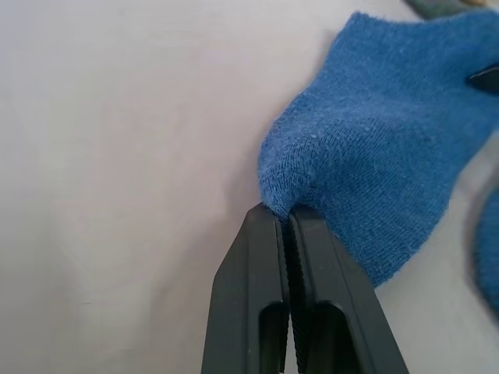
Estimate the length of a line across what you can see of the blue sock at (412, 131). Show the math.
Physical size ≈ 7.8 cm
Endpoints: (323, 67), (462, 168)
Size in the image = √((462 − 323)² + (168 − 67)²) = 172 px
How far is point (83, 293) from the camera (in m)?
0.080
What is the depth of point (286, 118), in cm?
12.0
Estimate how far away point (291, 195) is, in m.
0.092
